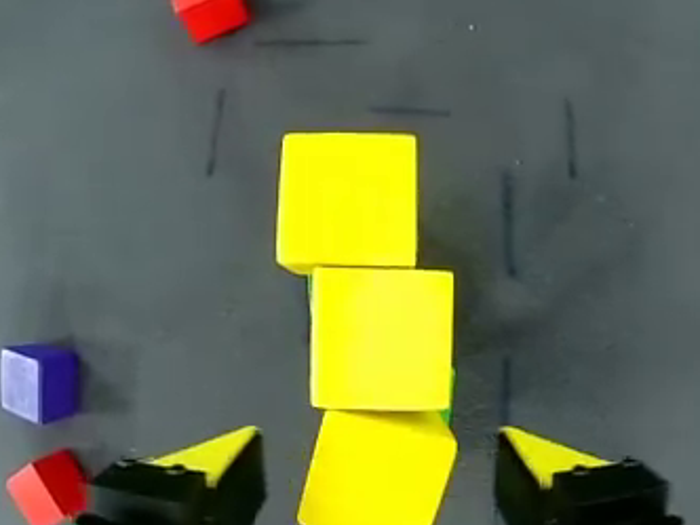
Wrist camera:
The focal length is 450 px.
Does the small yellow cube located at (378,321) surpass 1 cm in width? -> Yes
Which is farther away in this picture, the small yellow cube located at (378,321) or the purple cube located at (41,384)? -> The purple cube is the more distant one.
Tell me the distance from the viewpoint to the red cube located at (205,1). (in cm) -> The camera is 16.0 cm from the red cube located at (205,1).
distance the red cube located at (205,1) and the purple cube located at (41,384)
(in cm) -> Approximately 18.5 cm.
